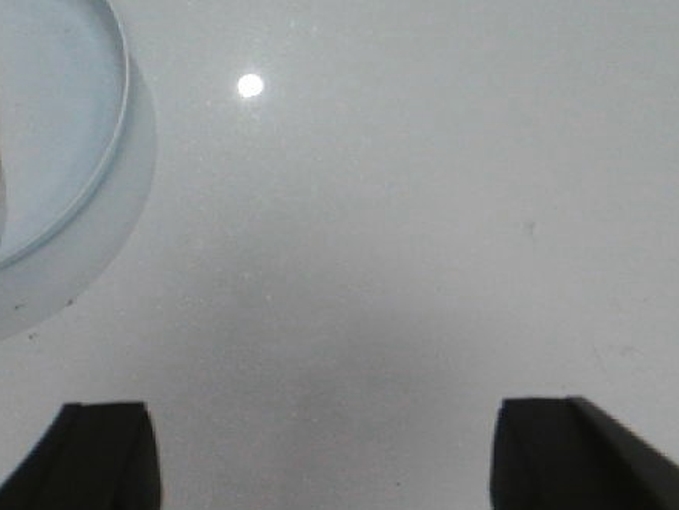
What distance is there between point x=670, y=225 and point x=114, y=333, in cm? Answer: 23.8 cm
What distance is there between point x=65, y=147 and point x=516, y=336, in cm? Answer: 21.9 cm
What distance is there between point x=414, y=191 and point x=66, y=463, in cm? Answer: 25.6 cm
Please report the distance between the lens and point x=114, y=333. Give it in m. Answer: 0.320 m
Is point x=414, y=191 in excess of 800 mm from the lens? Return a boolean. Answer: false
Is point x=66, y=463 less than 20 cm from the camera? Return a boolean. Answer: true
